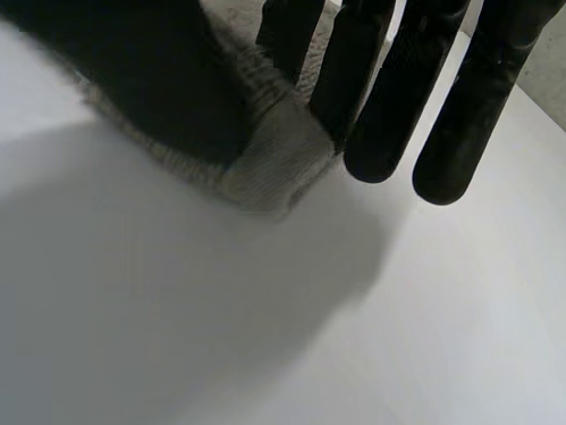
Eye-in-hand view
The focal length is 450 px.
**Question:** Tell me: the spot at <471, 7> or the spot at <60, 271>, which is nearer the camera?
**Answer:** The spot at <60, 271>

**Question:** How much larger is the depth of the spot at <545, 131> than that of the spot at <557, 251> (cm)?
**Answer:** 15.1 cm

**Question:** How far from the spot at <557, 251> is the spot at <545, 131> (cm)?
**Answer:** 21.0 cm

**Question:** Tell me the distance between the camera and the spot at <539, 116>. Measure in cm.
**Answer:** 49.7 cm

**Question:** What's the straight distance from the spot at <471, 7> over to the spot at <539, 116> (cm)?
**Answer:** 16.5 cm

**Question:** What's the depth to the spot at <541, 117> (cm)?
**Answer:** 50.0 cm

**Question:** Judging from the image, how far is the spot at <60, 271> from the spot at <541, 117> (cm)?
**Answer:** 52.8 cm

